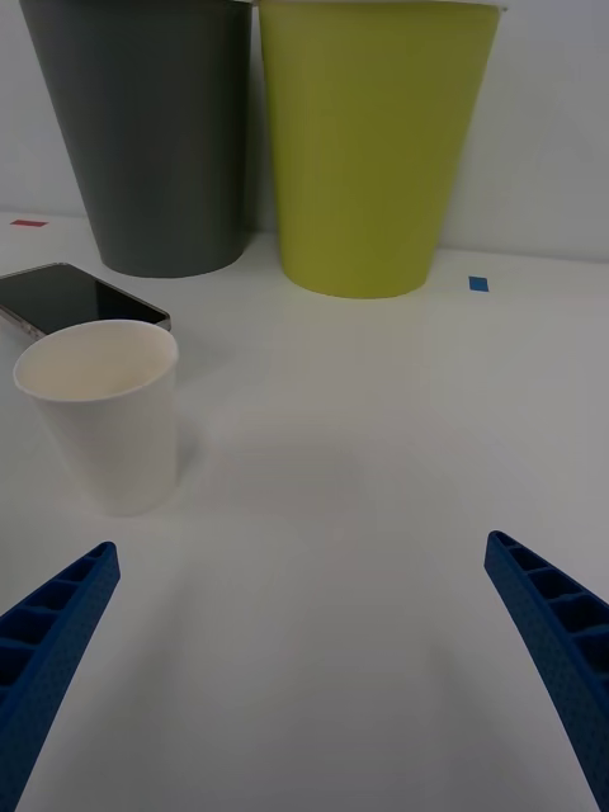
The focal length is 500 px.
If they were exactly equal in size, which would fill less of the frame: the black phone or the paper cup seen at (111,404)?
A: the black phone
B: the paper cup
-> A
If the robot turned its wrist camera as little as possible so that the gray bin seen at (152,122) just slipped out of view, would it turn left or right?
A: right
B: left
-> A
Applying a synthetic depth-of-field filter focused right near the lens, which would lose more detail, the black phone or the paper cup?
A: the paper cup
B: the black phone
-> B
